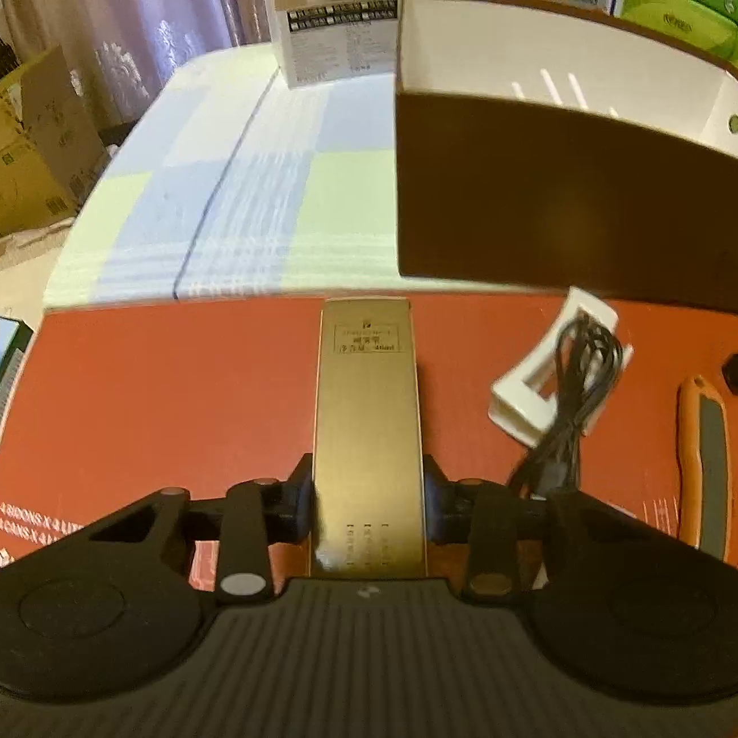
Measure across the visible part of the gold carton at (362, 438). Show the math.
Physical size ≈ 3.2 cm
Edge pixels: (314, 438), (421, 438)
Size in pixels = 421 − 314 = 107 px
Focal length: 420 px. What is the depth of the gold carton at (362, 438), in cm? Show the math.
Distance = focal length × physical size ÷ size in pixels = 420 × 3.2 ÷ 107 = 12.6 cm
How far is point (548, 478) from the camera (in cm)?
16.0
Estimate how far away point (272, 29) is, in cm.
32.6
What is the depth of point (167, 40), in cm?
100.2
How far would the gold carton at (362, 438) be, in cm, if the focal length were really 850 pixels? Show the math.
Distance = focal length × physical size ÷ size in pixels = 850 × 3.2 ÷ 107 = 25.4 cm
